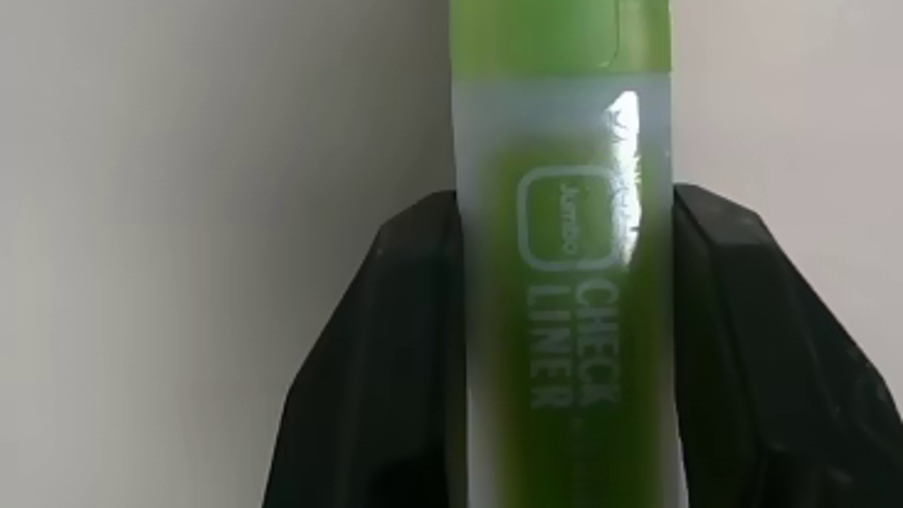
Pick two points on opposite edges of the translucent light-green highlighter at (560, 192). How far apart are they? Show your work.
Physical size ≈ 2.4 cm
Edges: (460, 195), (673, 189)
Apparent size = √((673 − 460)² + (195 − 189)²) = 213 px
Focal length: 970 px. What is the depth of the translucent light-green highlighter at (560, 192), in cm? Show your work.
Distance = focal length × physical size ÷ apparent size = 970 × 2.4 ÷ 213 = 10.9 cm
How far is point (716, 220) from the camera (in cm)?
10.9
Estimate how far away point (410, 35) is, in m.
0.178
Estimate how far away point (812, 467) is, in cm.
7.7
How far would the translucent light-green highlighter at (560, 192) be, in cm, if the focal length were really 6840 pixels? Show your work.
Distance = focal length × physical size ÷ apparent size = 6840 × 2.4 ÷ 213 = 77.1 cm
